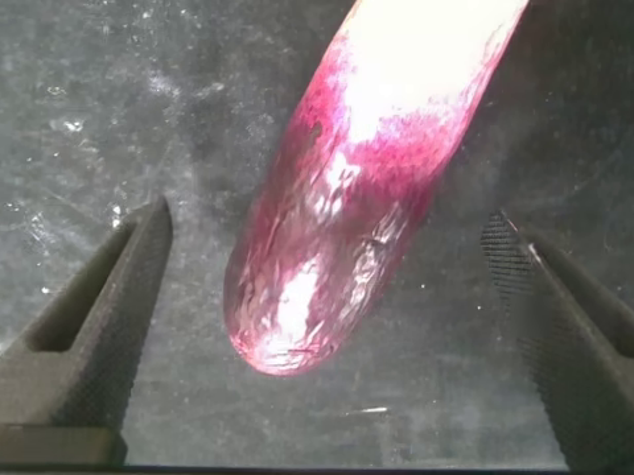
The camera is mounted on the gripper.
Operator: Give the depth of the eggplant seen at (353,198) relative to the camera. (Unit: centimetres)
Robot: roughly 9.8 centimetres
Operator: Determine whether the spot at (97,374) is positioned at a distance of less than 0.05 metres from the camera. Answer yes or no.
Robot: no
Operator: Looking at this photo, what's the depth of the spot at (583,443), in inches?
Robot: roughly 3.4 inches
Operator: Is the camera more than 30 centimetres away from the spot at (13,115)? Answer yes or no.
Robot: no
